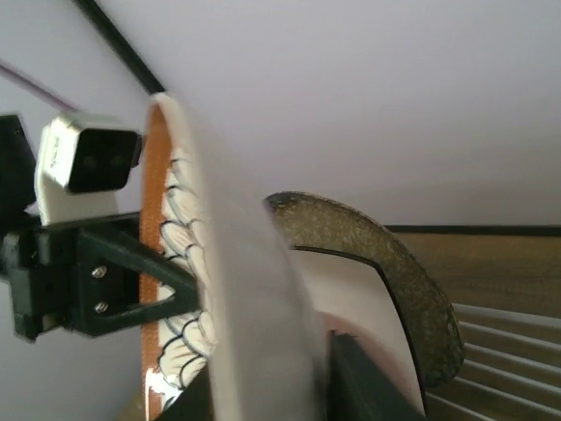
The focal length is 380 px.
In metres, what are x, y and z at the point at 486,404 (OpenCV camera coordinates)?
(0.217, 0.204, 0.387)

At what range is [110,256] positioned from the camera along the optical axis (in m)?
0.211

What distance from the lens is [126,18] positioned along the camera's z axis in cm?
79.0

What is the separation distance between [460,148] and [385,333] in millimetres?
320

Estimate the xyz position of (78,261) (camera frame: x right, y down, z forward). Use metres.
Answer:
(-0.116, 0.029, 0.216)

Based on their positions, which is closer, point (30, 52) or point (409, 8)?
point (409, 8)

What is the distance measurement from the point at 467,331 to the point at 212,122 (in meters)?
0.666

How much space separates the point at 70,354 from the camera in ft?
2.530

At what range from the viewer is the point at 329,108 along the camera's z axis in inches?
24.73

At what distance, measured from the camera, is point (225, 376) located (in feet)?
0.224

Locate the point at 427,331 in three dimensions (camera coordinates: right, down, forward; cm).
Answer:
(13.8, 11.4, 34.8)

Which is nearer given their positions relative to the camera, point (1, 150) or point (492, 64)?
point (1, 150)

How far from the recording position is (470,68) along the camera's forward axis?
0.447 m

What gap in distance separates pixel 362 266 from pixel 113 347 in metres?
0.710

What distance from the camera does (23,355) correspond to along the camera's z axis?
28.46 inches

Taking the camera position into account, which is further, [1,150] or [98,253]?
[1,150]

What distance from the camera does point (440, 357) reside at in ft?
1.170

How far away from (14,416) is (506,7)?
101.1 centimetres

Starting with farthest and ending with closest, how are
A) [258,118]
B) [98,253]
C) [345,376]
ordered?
[258,118] > [98,253] > [345,376]

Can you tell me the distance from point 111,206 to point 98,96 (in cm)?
66.6

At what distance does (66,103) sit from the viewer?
2.516 feet

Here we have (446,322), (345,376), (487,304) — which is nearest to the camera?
(345,376)

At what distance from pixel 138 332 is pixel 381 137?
2.213ft
